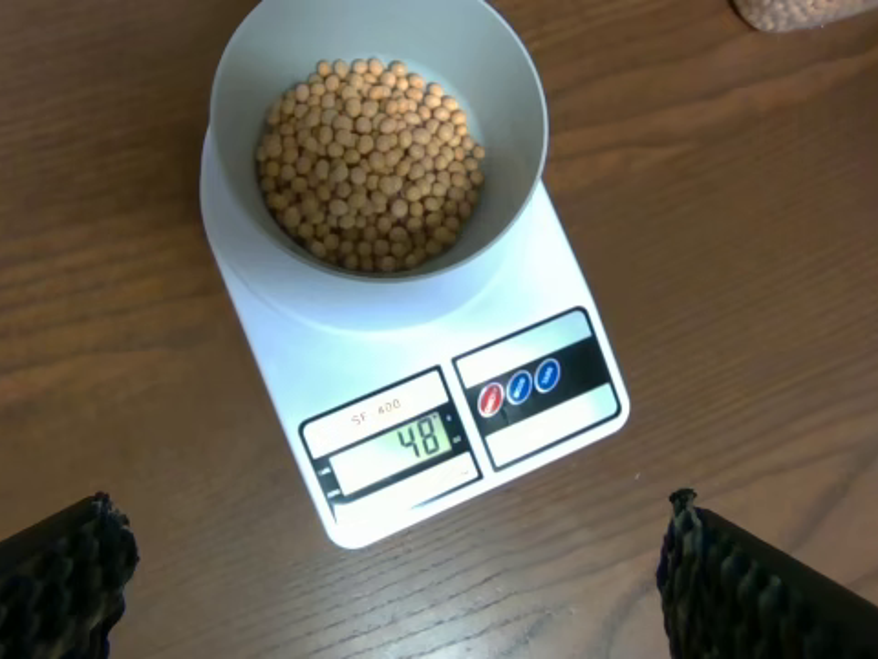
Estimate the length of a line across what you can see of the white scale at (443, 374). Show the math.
Real size ≈ 15.0 cm
Opposite edges: (254, 355), (561, 232)
Size in pixels = √((561 - 254)² + (355 - 232)²) = 331 px
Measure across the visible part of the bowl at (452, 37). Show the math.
Real size ≈ 11.8 cm
Opposite edges: (213, 140), (546, 140)
Size in pixels = 546 - 213 = 333 px
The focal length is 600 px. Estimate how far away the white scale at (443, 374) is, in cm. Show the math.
Distance from the camera = focal length · real size / size in pixels = 600 · 15.0 / 331 = 27.2 cm
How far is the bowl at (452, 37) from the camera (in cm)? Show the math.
Distance from the camera = focal length · real size / size in pixels = 600 · 11.8 / 333 = 21.3 cm
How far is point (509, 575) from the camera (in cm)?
28.0
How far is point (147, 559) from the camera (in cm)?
26.3
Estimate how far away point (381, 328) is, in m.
0.248
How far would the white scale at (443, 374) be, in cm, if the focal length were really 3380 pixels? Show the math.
Distance from the camera = focal length · real size / size in pixels = 3380 · 15.0 / 331 = 153.2 cm
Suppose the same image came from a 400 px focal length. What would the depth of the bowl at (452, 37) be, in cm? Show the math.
Distance from the camera = focal length · real size / size in pixels = 400 · 11.8 / 333 = 14.2 cm
